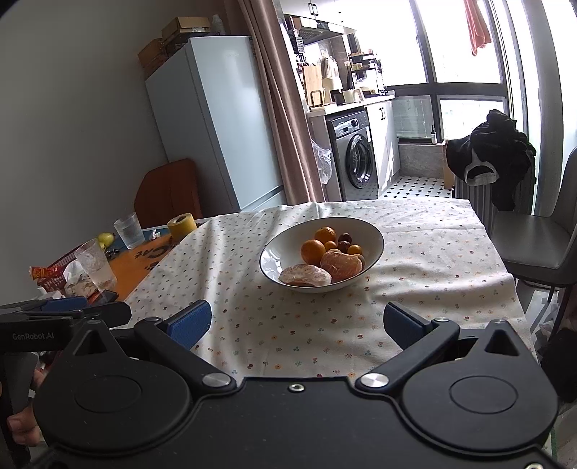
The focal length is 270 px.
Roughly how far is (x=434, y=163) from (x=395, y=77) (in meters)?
1.030

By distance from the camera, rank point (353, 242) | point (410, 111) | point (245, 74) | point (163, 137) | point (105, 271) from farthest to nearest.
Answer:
point (410, 111)
point (163, 137)
point (245, 74)
point (105, 271)
point (353, 242)

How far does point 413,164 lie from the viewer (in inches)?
105.31

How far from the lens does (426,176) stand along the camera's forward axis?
8.552 feet

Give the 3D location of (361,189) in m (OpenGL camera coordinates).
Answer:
(0.521, 0.385, -2.080)

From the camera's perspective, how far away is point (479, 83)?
1.818 m

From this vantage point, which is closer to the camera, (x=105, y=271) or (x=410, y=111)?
(x=105, y=271)

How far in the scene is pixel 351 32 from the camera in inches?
83.55

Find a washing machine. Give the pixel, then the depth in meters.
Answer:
(355, 155), 1.960 meters

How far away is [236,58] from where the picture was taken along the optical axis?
3.524 ft

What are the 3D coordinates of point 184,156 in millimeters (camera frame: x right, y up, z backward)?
(-594, 430, -1296)

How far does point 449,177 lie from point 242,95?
6.547ft

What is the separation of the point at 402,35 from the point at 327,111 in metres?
1.610

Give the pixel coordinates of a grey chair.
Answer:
[541,249]

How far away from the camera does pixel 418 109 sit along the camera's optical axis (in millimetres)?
2419

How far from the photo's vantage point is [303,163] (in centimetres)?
144.8

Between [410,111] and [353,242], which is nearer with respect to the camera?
[353,242]

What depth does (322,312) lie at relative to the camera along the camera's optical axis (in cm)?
36.2

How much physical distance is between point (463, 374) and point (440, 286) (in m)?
0.328
